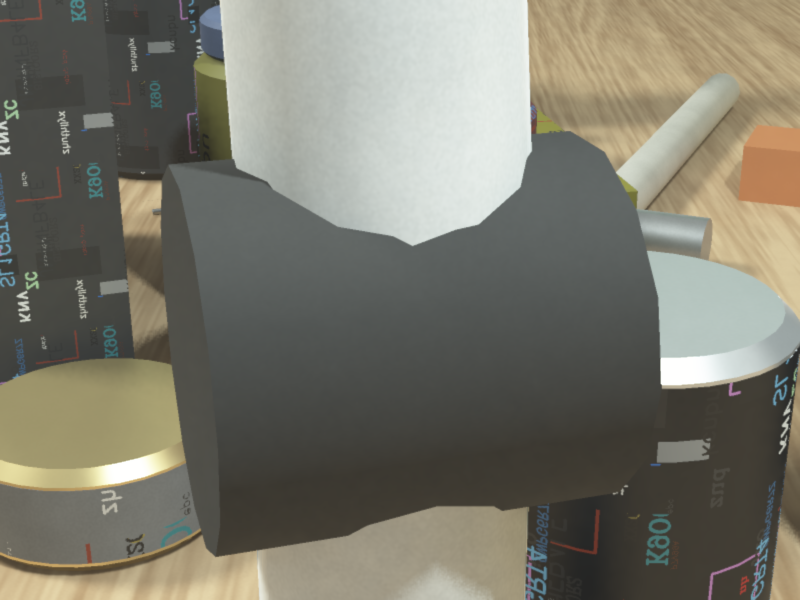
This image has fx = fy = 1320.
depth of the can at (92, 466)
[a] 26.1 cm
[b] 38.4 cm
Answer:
b
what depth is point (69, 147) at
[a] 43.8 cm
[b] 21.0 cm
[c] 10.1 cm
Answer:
a
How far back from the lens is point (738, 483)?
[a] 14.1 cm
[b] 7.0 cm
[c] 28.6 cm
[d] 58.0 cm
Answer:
c
